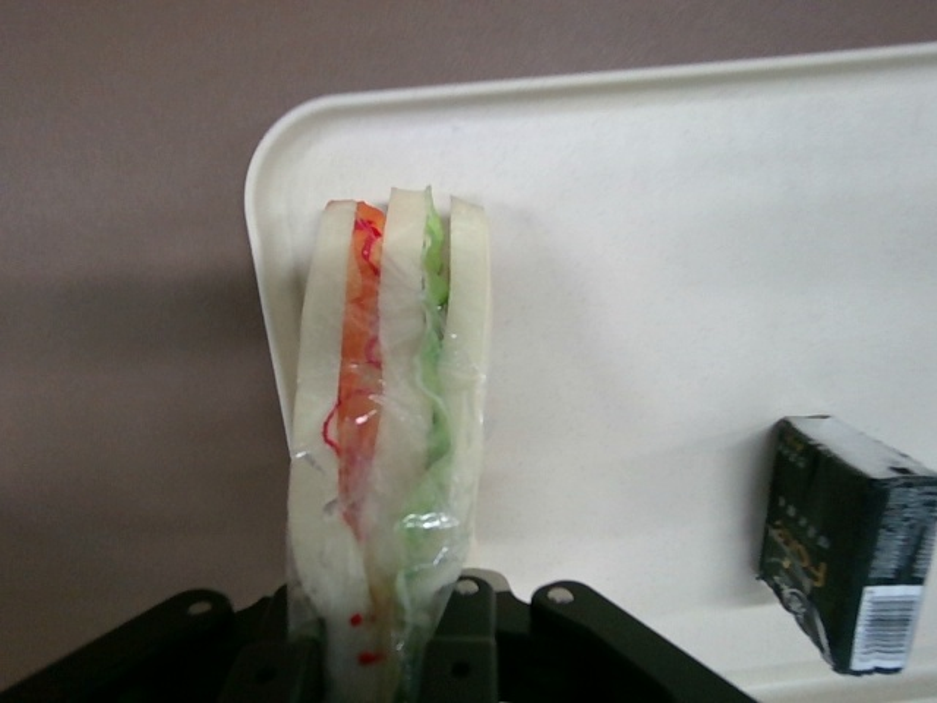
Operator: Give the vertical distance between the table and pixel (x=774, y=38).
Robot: Approximately 0.0 centimeters
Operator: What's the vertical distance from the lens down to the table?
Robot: Approximately 20.8 centimeters
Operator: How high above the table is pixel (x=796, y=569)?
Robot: Approximately 2.7 centimeters
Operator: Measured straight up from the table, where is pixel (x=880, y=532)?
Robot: Approximately 5.5 centimeters
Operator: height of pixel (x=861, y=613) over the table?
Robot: Approximately 5.6 centimeters
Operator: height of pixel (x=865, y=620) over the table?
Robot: Approximately 5.6 centimeters
